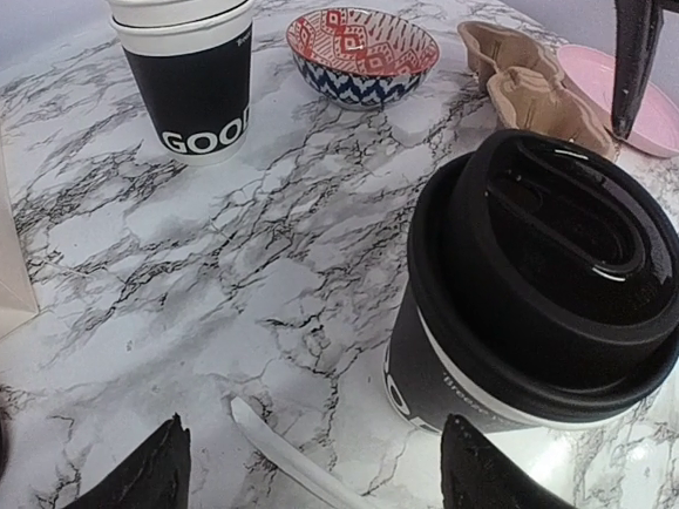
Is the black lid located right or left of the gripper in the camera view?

right

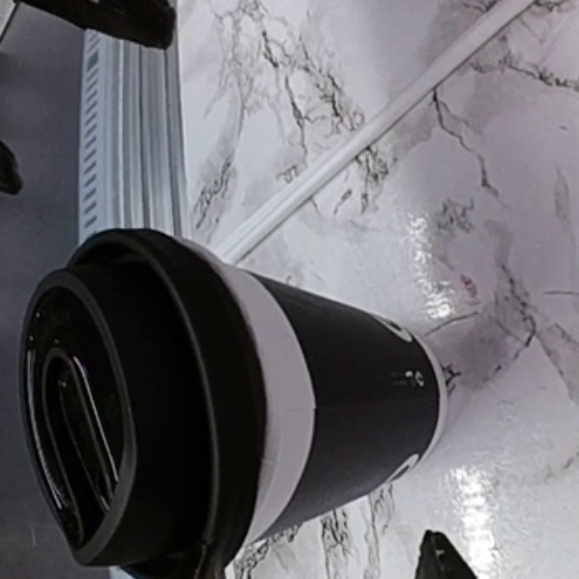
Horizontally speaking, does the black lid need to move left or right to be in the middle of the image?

right

